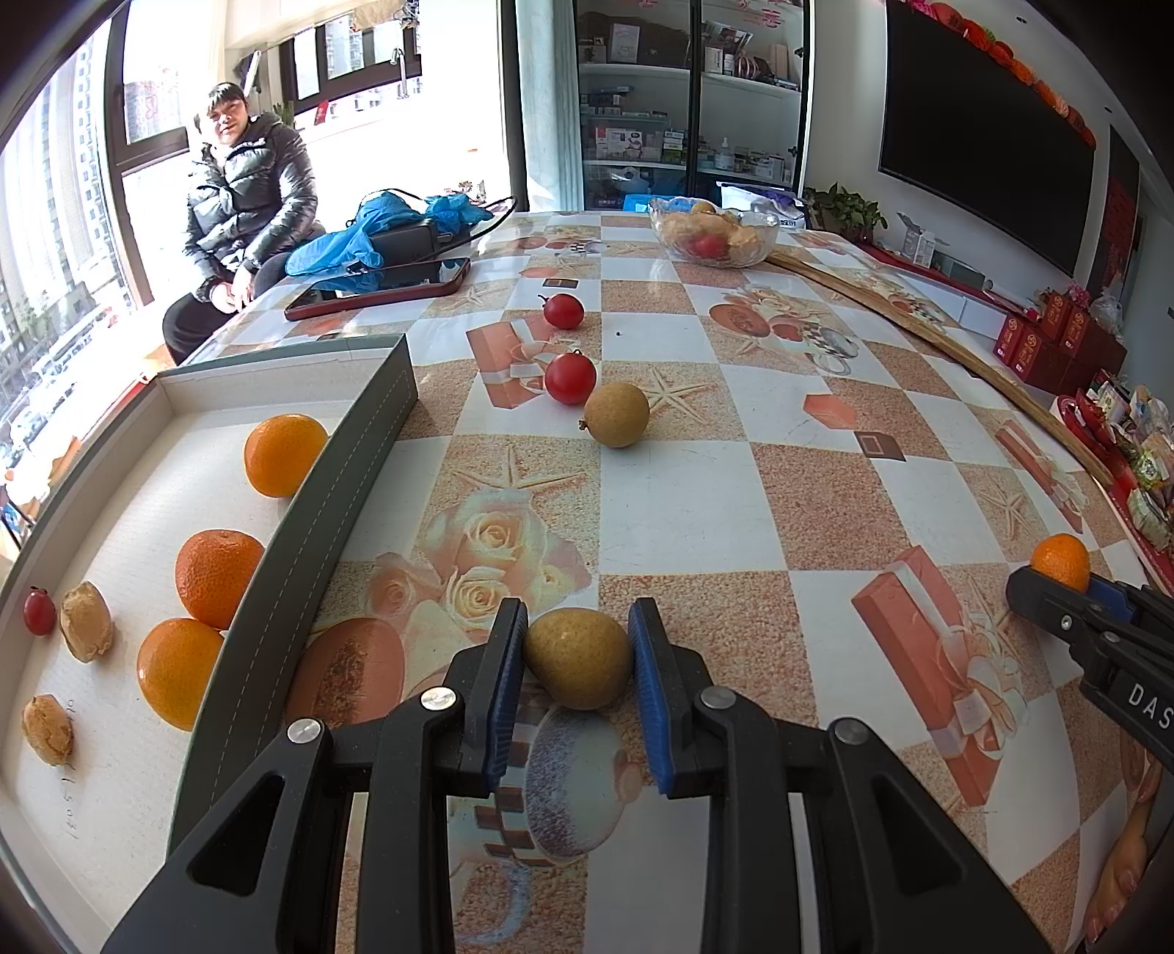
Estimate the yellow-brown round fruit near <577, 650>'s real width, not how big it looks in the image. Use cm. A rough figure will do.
Approximately 2 cm.
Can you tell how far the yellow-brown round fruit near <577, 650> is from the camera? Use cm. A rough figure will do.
10 cm.
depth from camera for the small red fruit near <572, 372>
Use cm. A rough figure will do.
It's 19 cm away.
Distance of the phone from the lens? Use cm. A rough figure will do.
I'd estimate 31 cm.
